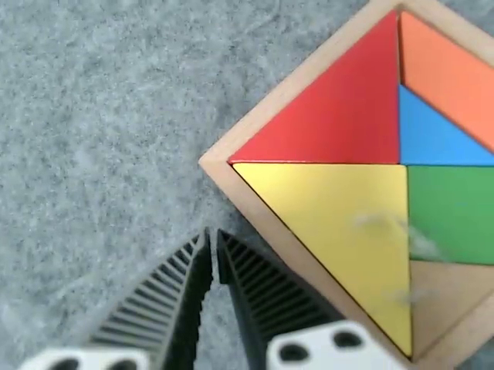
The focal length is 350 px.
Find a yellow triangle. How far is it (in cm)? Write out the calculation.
Pixel: (340, 223)
Edges: (320, 261), (407, 181)
Size in the image = sqrt((407 - 320)**2 + (261 - 181)**2) = 118 px
True size ~ 4.4 cm
Depth = focal length * true size / size in the image = 350 * 4.4 / 118 = 13.1 cm
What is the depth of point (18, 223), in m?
0.166
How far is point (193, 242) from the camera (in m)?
0.119
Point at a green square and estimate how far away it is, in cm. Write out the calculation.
Pixel: (451, 208)
Edges: (450, 166), (450, 260)
Size in the image = 260 - 166 = 94 px
True size ~ 3.3 cm
Depth = focal length * true size / size in the image = 350 * 3.3 / 94 = 12.3 cm
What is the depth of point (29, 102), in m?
0.176
